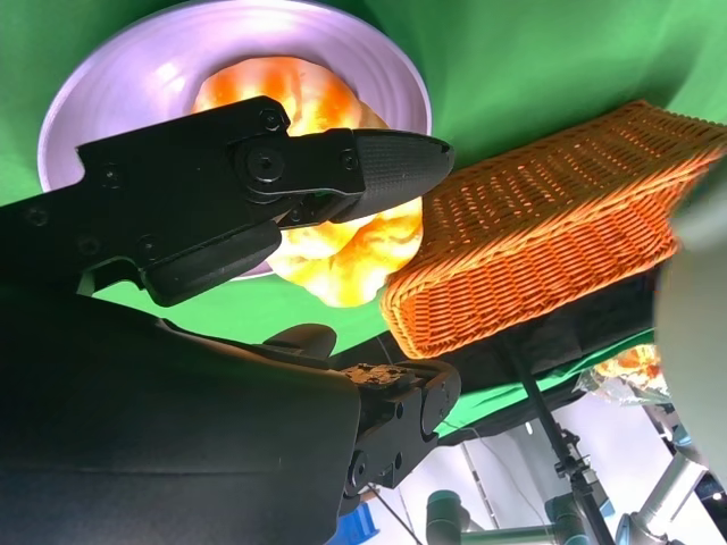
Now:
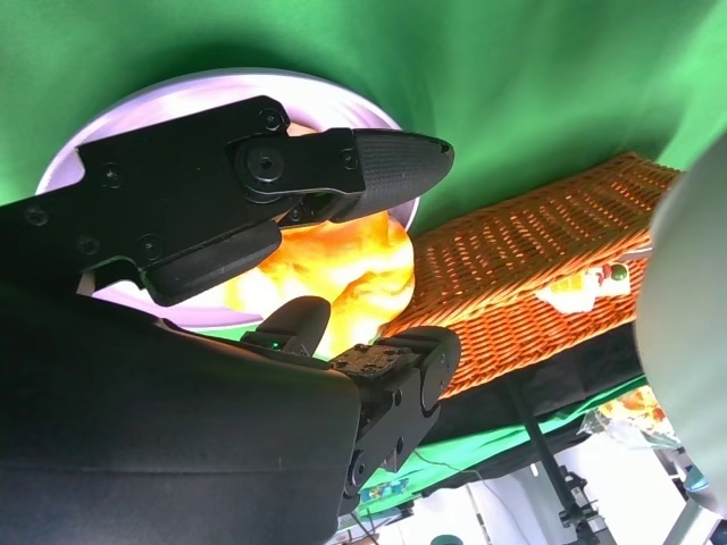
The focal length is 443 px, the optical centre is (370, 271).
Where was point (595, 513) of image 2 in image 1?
[587, 467]
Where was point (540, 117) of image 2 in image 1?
[551, 60]
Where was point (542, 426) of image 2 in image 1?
[540, 383]
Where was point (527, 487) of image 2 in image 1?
[522, 444]
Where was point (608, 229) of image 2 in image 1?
[617, 176]
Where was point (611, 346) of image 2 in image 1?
[609, 304]
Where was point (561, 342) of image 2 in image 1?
[564, 295]
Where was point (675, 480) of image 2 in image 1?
[663, 439]
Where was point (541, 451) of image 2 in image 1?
[538, 408]
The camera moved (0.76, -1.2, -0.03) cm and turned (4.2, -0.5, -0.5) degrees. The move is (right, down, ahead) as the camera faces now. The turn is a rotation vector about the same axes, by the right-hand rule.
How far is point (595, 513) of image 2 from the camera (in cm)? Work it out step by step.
Match in image 1: (587, 467)
Lens distortion: small
Corrected for the turn = (587, 467) rotated by (-4.2, 0.5, 0.5) degrees = (598, 510)
Parallax in x = 598 − 595 = 3 px, too small to triangulate
Estimated depth ≈ 127.0 cm
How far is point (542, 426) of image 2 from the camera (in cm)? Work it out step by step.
Match in image 1: (540, 383)
Lens distortion: small
Corrected for the turn = (540, 383) rotated by (-4.2, 0.5, 0.5) degrees = (547, 420)
Parallax in y = 420 − 426 = -6 px, too small to triangulate
Estimated depth ≈ 87.8 cm
